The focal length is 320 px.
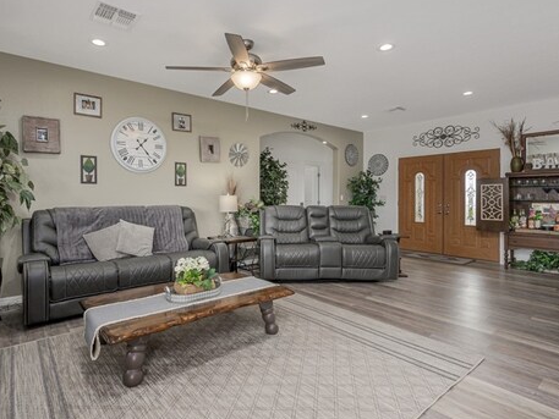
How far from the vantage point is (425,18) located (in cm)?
280

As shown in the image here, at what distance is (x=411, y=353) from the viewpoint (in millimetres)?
2479

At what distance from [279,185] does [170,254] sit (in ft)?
10.1

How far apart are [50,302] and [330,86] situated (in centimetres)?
410

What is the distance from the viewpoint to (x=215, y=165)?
5.09 m

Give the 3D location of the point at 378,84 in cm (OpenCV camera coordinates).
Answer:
(132, -169, 445)

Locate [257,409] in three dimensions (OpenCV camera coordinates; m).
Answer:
(-0.13, 1.10, 1.78)

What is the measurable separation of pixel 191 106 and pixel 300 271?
289cm

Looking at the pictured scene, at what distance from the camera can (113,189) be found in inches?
158

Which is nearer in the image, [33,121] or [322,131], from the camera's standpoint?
[33,121]

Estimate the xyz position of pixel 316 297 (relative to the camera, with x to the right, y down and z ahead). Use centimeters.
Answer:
(40, 101, 378)

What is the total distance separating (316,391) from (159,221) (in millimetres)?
2874

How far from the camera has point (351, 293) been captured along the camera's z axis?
3954mm

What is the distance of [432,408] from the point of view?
1871mm

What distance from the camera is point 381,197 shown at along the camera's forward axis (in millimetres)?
7580

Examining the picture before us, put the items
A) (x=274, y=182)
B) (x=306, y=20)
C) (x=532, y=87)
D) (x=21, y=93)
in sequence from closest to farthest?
(x=306, y=20), (x=21, y=93), (x=532, y=87), (x=274, y=182)

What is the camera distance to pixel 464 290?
4.19 metres

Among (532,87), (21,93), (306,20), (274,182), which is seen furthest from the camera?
(274,182)

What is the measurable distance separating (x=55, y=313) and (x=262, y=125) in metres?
4.24

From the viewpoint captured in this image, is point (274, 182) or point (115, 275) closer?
point (115, 275)

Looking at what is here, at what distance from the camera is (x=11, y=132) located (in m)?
3.25

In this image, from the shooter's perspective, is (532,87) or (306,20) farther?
(532,87)

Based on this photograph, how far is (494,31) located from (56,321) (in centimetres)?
481
